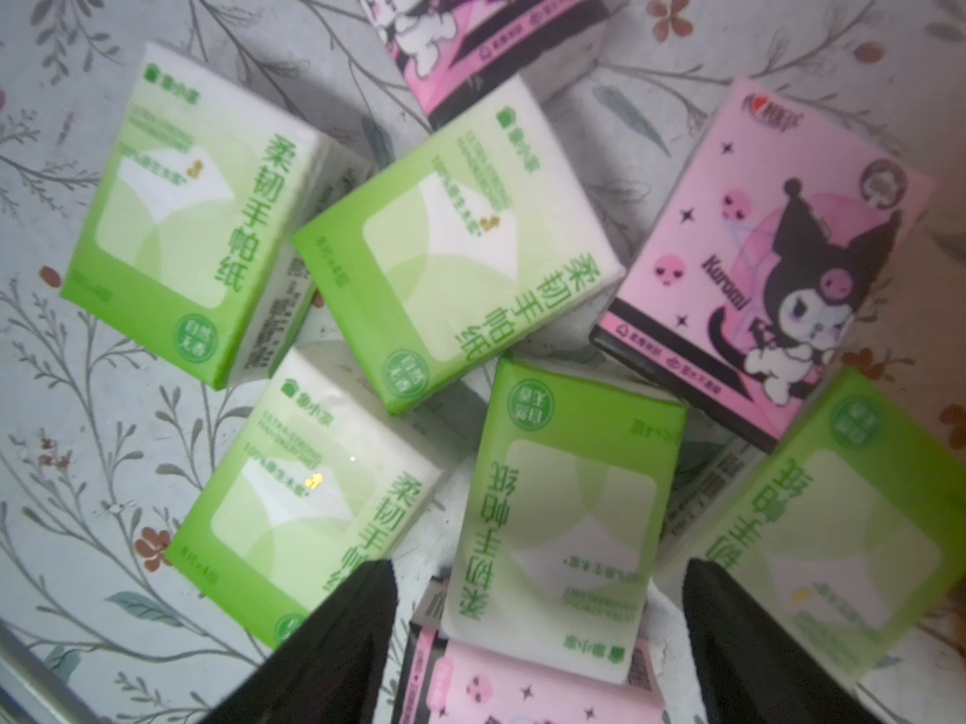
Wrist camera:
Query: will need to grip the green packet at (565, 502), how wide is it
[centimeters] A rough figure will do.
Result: Approx. 5 centimeters
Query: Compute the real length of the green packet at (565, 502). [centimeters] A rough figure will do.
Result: Approx. 7 centimeters
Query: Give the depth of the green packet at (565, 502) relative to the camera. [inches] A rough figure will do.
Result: Approx. 4 inches
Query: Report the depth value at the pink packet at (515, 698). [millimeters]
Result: Approx. 111 millimeters
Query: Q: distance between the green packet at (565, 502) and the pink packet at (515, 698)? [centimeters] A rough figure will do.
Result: Approx. 5 centimeters
